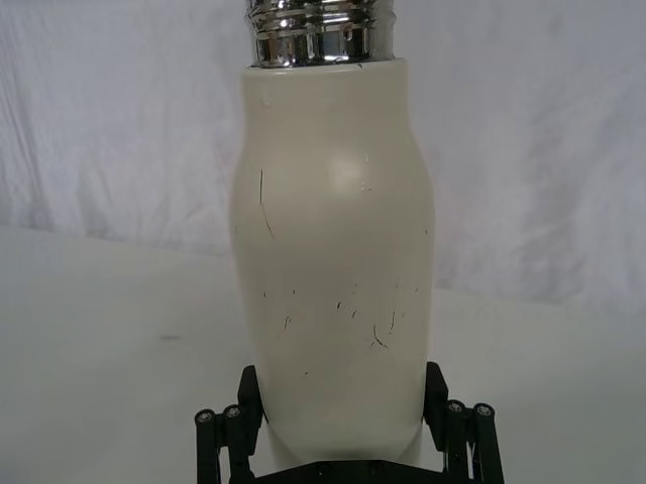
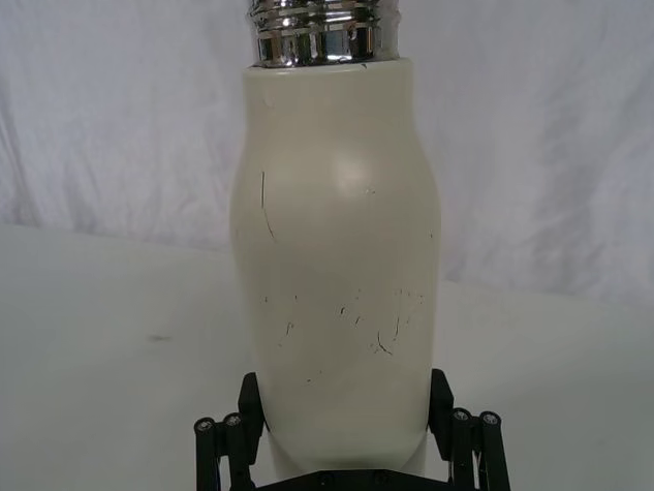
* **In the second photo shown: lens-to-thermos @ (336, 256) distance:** 0.11 m
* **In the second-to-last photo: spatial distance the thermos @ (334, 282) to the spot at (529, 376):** 0.29 m
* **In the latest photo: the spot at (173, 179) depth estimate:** 0.56 m
